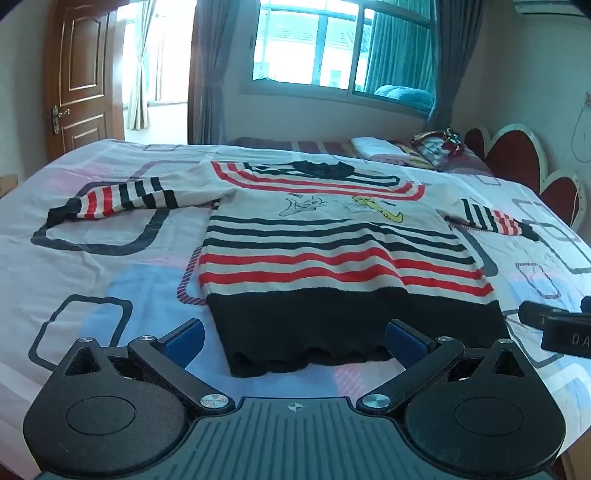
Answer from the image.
What's the distance from my viewpoint to the spot at (x=293, y=24) (centimetres)? Roughly is fine. Say it as you would aloud. One hundred sixty-two centimetres
farther from camera: the spot at (x=128, y=51) than the spot at (x=475, y=329)? Yes
Calculate the distance from the spot at (x=128, y=51) to the spot at (x=293, y=24). Give it in centimetres. Roughly is fine. Say it as you would aloud. Two hundred thirty-eight centimetres
From the camera, how far is the spot at (x=288, y=181) (centimetres)? Roughly is fine. Say it as you would aloud. Fifty-seven centimetres
So is the spot at (x=425, y=106) further from the camera than 300 centimetres, would you say? No
